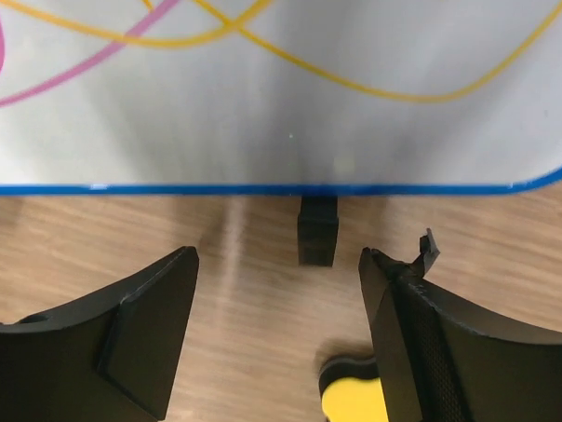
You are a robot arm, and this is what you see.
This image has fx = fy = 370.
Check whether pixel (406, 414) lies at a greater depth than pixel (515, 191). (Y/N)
N
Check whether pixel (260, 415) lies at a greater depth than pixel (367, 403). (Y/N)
Y
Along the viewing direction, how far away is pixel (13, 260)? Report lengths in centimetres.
16.1
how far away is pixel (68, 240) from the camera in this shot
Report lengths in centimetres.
15.7
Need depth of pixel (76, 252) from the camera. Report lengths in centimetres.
15.9
